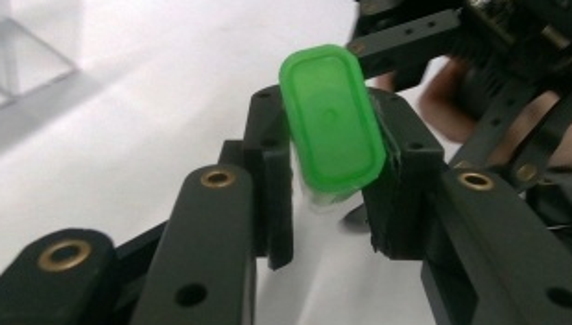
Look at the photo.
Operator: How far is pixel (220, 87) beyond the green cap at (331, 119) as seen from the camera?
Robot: 0.186 meters more distance.
